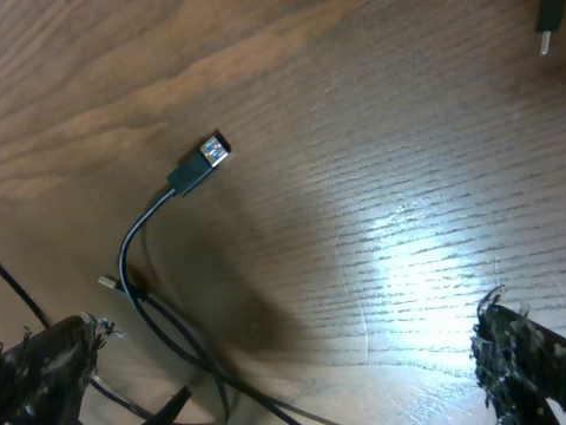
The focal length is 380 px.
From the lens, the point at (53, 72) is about 9 inches away.
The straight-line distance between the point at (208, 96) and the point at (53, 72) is 5 inches.
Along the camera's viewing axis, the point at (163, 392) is 13 inches out.
